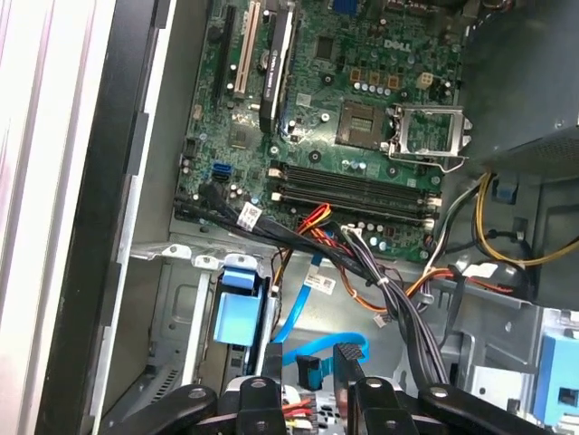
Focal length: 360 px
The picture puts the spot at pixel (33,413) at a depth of 34 centimeters.
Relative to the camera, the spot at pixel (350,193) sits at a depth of 33 centimeters.
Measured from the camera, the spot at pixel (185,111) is 32 centimeters away.
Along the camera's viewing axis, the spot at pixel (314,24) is 34 centimeters out.
